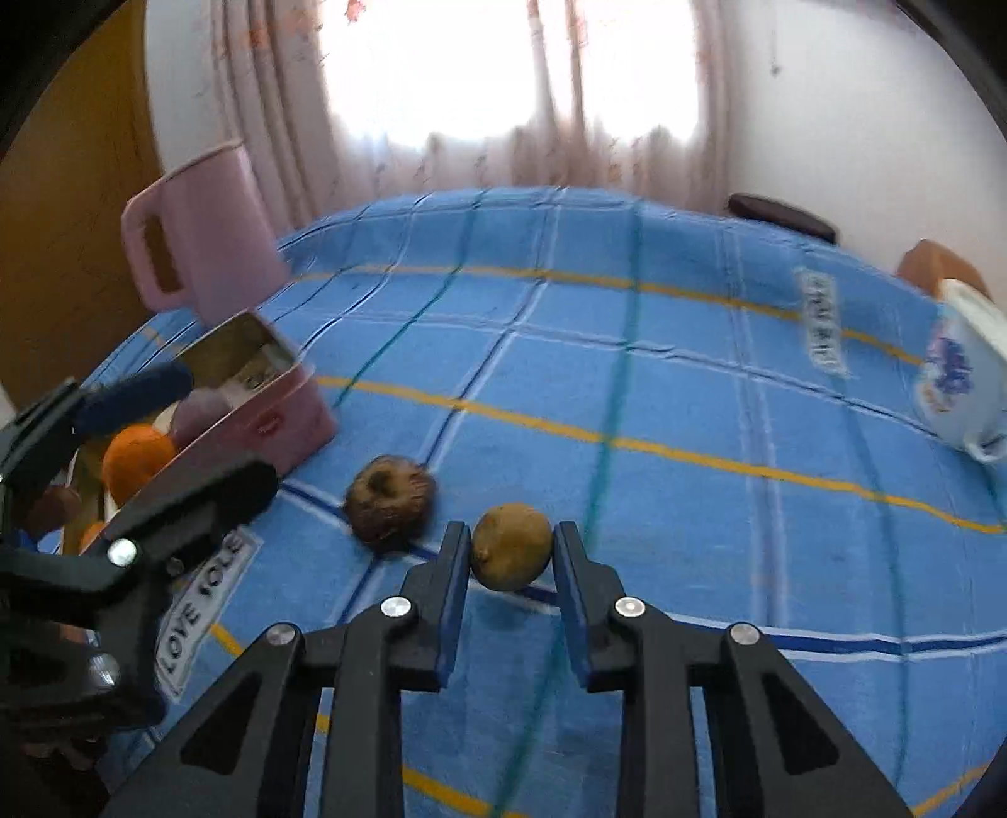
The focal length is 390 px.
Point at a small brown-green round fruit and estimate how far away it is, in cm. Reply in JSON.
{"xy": [511, 540], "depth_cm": 10.9}
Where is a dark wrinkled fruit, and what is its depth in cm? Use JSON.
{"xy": [389, 501], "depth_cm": 13.7}
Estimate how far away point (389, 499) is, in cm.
13.8
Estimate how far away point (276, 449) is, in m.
0.170
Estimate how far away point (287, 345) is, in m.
0.181
